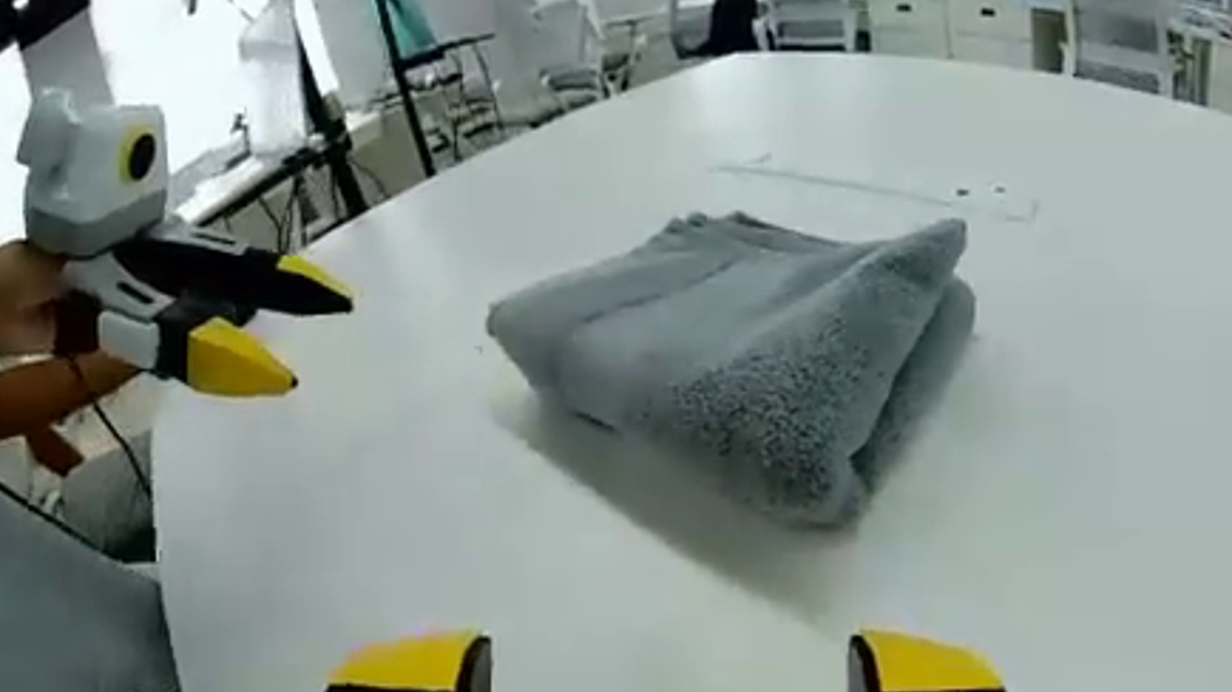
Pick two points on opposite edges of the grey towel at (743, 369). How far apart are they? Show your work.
Actual size ≈ 20.0 cm
Edges: (520, 366), (943, 372)
Size in the image = sqrt((943 - 520)^2 + (372 - 366)^2) = 423 px
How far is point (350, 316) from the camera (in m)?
0.479
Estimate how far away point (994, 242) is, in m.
0.349
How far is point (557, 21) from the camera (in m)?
3.200
